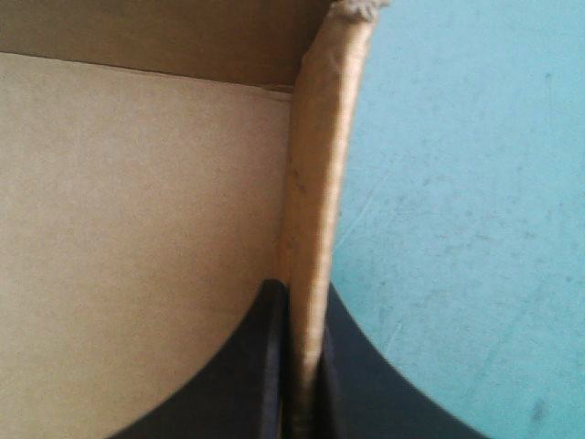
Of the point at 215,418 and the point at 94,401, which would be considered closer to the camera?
the point at 215,418

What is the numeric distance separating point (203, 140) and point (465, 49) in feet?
0.331

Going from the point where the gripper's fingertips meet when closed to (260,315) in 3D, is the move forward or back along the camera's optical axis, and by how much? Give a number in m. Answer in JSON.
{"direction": "back", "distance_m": 0.023}

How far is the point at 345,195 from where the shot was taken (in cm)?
16.7

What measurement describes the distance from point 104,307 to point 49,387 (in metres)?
0.035

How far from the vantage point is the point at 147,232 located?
0.529 ft

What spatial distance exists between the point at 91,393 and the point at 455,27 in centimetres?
18.6

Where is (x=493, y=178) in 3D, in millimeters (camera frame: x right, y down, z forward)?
(75, -7, 170)

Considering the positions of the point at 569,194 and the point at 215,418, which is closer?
the point at 215,418

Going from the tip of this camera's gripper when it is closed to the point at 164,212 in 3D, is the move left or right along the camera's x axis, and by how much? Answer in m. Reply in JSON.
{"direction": "left", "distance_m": 0.046}

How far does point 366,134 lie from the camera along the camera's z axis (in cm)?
16.6

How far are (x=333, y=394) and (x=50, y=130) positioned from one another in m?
0.136

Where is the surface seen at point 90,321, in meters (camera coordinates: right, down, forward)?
(-0.071, 0.044, 0.162)

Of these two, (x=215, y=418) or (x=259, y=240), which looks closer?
(x=215, y=418)

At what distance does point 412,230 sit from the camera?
0.555 feet

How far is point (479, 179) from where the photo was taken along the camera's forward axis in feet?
0.556

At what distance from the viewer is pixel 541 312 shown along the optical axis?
174 mm

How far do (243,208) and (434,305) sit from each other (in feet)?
0.265

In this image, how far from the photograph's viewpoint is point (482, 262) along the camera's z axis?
172 mm

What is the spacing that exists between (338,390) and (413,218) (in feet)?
0.350

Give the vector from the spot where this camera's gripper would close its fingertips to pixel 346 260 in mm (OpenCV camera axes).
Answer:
(19, -9, 46)

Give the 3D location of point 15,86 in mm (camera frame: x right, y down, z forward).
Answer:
(-95, -38, 156)

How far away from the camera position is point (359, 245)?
168 millimetres

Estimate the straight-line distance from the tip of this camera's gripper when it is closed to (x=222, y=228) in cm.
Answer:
5.3

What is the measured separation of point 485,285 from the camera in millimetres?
172
